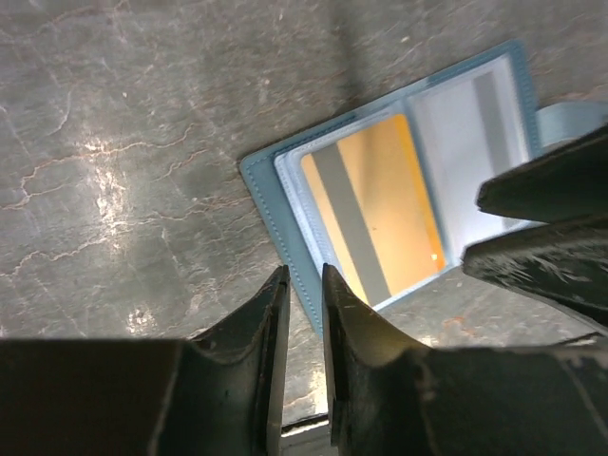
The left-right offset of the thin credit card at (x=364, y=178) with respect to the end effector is 3 cm right.
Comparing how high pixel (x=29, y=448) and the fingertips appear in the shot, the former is lower.
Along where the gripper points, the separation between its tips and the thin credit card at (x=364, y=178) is 5 cm.
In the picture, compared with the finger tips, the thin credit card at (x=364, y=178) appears higher.
